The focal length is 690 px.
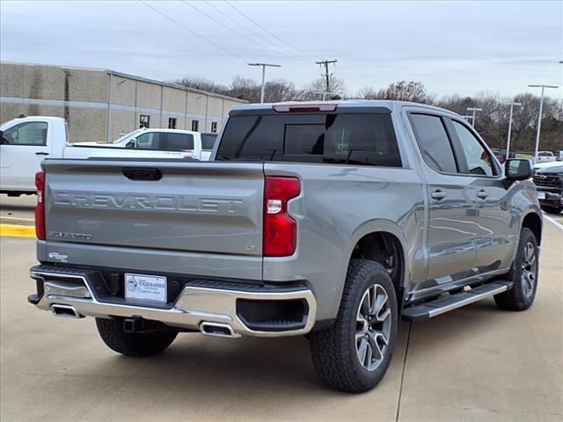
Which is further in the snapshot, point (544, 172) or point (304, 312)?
point (544, 172)

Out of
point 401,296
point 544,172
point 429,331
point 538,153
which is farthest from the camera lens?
point 538,153

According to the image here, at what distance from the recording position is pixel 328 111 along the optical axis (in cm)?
558

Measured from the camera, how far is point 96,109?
153 feet

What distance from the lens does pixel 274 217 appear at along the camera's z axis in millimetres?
3826

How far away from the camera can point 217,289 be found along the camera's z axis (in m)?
3.88

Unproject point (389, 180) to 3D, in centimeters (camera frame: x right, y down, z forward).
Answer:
(75, -21, 477)

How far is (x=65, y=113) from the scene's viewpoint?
153ft

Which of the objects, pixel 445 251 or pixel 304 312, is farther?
pixel 445 251

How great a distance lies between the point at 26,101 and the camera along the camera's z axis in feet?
153

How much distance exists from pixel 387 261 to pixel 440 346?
3.78 feet

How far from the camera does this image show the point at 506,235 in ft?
21.4

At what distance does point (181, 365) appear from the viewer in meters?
5.25

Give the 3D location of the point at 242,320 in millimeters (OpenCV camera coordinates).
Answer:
(-220, 615, 3871)

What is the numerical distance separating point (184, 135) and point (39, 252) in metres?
15.4

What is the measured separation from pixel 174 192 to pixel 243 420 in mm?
1438

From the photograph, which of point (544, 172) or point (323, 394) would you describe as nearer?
point (323, 394)

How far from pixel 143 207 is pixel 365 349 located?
5.55ft

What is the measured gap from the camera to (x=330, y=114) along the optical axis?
18.4ft

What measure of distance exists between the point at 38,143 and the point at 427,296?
38.8ft

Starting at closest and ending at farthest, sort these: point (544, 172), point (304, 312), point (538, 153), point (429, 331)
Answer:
point (304, 312)
point (429, 331)
point (544, 172)
point (538, 153)

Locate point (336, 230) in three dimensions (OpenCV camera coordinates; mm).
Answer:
(331, 119, 4148)

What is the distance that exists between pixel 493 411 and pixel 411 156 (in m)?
1.92
